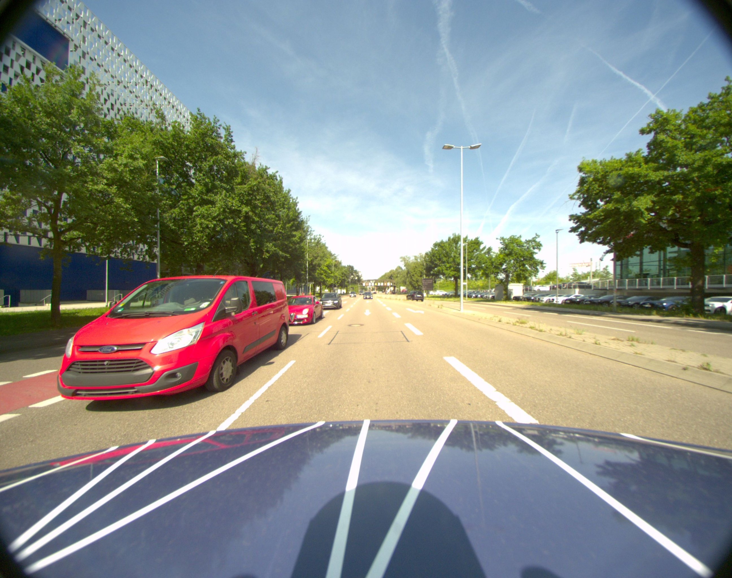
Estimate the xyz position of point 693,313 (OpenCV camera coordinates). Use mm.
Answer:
(18588, 1230, 14662)

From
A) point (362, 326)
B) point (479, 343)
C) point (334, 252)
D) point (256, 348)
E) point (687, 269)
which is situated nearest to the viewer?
point (256, 348)

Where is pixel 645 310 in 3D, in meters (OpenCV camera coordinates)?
(19.46, 1.30, 17.97)

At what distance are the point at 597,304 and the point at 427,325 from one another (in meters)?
20.0

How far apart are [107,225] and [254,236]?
368 inches

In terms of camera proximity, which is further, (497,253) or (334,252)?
(334,252)

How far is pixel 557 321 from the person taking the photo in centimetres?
1340

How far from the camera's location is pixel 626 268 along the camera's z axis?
5181 centimetres

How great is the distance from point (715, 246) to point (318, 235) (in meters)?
48.7

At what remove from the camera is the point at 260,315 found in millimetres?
5702

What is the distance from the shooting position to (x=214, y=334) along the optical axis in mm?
4014

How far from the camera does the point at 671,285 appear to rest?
30.3m

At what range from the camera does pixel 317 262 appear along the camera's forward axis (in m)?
48.8

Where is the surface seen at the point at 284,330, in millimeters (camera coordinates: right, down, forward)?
(-2404, 1106, 7429)

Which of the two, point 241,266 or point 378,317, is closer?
point 378,317

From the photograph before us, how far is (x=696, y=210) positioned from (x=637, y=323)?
620 centimetres

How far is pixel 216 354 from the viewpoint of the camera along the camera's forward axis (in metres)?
3.97

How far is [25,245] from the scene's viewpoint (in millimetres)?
20940

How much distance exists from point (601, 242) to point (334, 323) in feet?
62.5

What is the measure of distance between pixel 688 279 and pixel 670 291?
83.7 ft

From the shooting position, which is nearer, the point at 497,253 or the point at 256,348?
the point at 256,348

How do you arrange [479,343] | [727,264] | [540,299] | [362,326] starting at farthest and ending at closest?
[540,299] > [727,264] > [362,326] > [479,343]

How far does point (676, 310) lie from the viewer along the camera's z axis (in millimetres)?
15105
